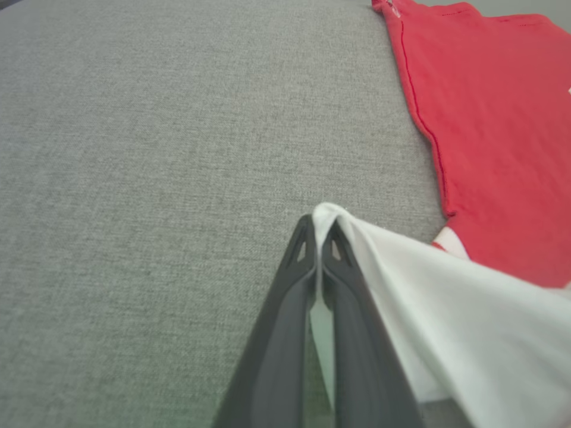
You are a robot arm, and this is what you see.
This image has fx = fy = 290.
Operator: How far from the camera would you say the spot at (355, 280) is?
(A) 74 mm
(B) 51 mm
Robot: A
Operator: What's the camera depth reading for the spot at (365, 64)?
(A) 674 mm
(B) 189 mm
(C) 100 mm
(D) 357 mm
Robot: B
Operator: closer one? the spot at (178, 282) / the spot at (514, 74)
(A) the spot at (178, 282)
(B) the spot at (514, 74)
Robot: A
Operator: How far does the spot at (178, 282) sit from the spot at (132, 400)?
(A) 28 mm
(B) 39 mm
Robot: B
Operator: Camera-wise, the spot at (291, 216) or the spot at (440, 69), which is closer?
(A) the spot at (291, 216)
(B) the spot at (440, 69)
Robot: A
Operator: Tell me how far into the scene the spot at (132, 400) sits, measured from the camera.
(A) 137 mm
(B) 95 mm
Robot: B
